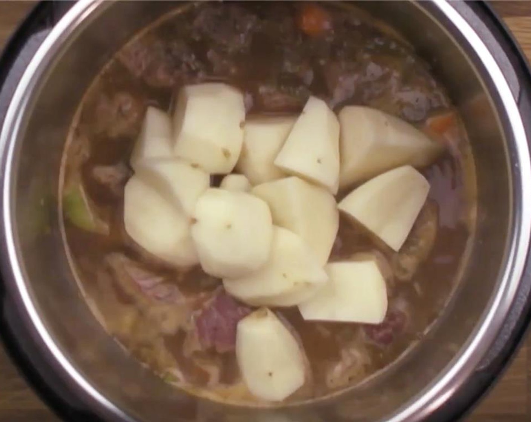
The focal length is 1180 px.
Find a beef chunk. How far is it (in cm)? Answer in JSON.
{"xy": [160, 61], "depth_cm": 57.6}
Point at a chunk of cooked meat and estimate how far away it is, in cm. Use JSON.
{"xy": [154, 294], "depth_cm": 57.3}
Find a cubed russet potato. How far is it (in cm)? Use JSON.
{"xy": [379, 144], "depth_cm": 55.6}
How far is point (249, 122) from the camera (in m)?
0.567
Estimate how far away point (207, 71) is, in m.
0.576
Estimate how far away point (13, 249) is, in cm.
52.2
